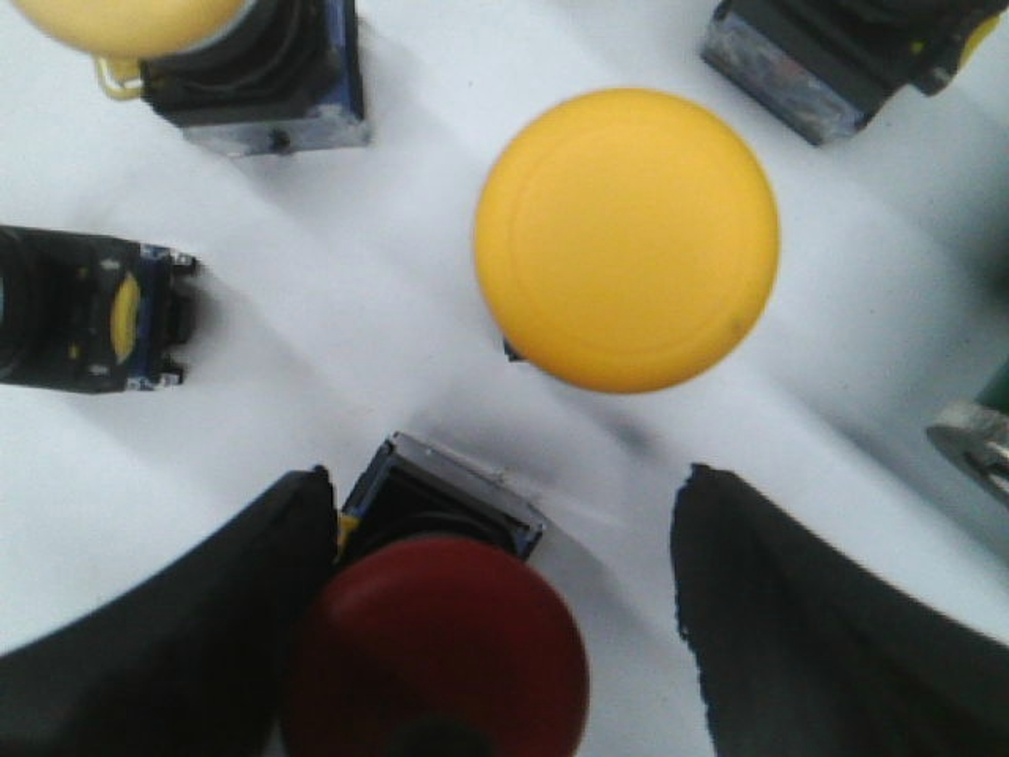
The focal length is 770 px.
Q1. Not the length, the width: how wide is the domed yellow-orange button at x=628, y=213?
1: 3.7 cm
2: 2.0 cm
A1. 1

